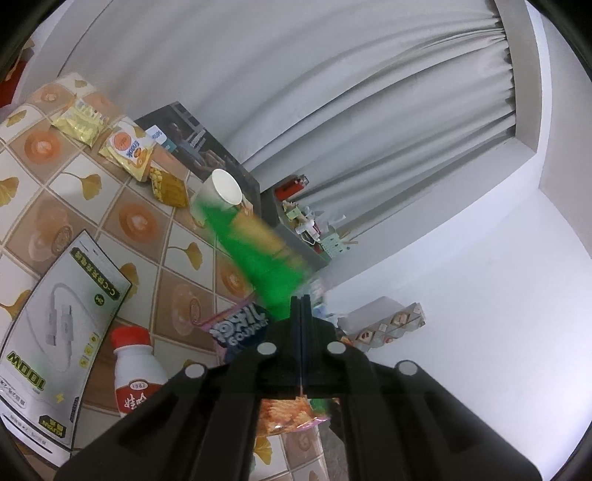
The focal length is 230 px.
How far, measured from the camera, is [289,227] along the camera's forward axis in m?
1.130

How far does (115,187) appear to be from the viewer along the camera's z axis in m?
0.241

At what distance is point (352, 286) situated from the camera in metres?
1.577

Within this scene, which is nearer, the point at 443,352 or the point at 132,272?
the point at 132,272

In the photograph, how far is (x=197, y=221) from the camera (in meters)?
0.385

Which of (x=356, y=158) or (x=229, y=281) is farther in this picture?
(x=356, y=158)

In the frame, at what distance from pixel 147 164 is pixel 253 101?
0.759 metres

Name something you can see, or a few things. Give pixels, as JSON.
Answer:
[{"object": "green snack bag", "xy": [258, 259]}]

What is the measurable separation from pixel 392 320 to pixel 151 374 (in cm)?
167.1

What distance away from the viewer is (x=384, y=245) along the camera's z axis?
144.8 cm

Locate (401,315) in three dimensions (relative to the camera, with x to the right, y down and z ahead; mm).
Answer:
(767, 491, 1507)

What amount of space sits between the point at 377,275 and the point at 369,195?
556mm

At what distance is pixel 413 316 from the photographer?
1.448 meters

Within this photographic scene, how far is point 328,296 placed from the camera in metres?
1.596

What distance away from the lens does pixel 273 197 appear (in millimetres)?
1172

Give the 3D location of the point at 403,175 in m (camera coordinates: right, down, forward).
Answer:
(0.714, -0.486, 1.354)

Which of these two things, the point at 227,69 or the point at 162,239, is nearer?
the point at 162,239

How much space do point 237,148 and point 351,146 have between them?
0.610 metres
